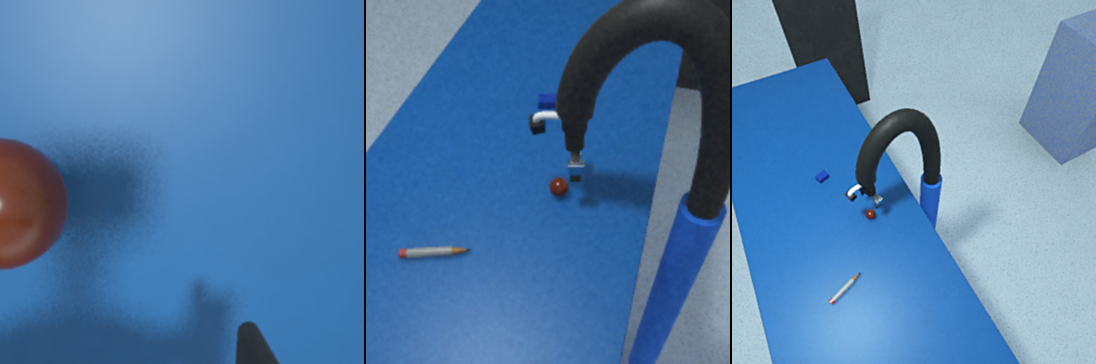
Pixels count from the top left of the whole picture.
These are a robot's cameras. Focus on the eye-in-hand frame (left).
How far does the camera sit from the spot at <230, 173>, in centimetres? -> ~16.2 centimetres.
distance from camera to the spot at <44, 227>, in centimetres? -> ~12.2 centimetres.
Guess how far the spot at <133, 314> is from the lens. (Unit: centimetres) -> ~16.7 centimetres.
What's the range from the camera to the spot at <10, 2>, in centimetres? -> ~13.9 centimetres.
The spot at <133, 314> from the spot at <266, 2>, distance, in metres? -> ~0.118 metres.
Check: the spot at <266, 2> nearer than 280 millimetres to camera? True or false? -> True.
